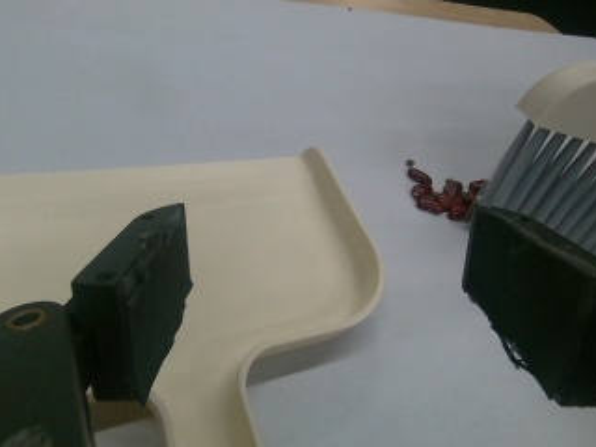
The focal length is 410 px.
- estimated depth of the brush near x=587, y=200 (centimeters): 20.9
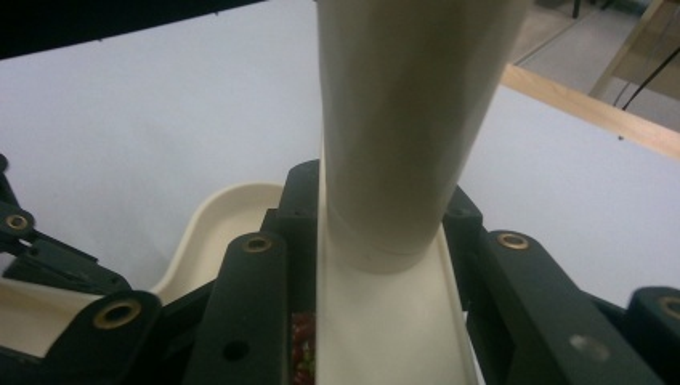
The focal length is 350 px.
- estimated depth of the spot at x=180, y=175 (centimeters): 21.4
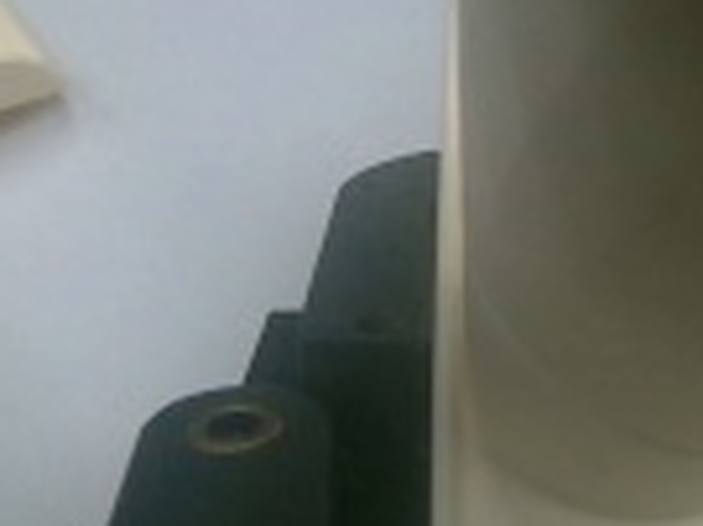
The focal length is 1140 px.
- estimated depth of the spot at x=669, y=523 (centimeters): 7.4
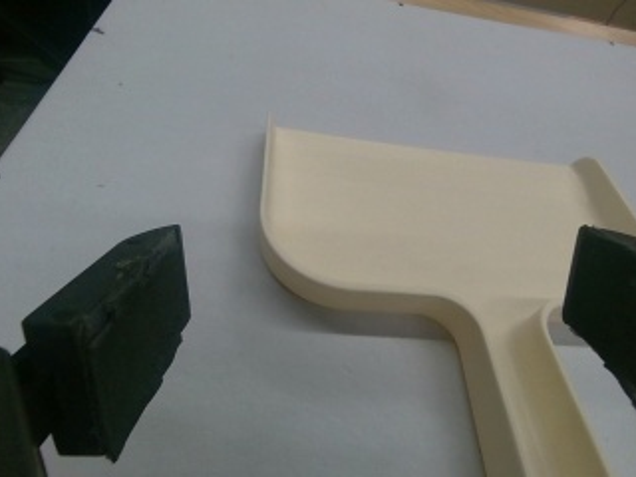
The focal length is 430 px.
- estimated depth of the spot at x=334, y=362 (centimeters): 14.6
